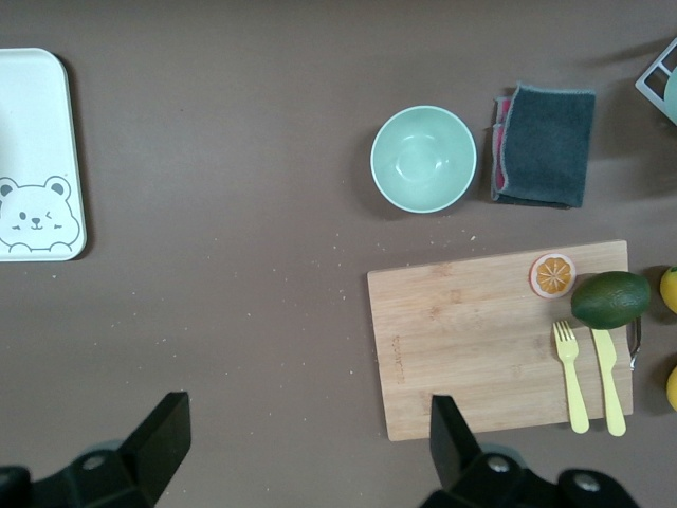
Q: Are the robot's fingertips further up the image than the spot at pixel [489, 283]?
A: No
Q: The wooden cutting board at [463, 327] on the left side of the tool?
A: No
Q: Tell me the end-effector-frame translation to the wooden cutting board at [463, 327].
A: Right 17.4cm; down 7.6cm; forward 36.0cm
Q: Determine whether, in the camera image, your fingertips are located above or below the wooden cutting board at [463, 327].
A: Below
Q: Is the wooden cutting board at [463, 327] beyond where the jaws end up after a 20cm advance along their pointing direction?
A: Yes
